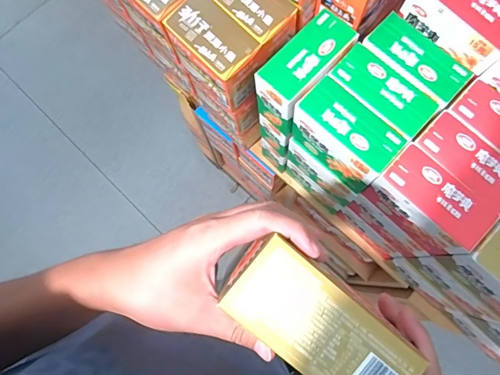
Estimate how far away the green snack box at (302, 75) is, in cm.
57.4
